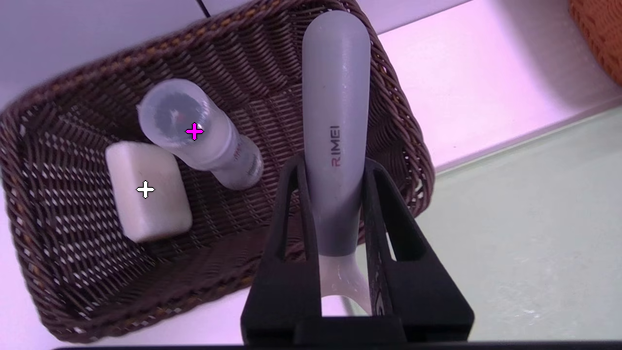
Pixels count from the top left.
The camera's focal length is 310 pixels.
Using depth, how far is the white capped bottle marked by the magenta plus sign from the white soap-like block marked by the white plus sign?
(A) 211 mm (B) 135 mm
B
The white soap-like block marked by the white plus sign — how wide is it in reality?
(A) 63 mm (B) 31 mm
A
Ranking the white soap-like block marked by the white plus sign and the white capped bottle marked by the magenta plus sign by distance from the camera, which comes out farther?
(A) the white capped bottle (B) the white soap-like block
B
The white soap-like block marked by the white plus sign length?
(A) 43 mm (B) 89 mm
B
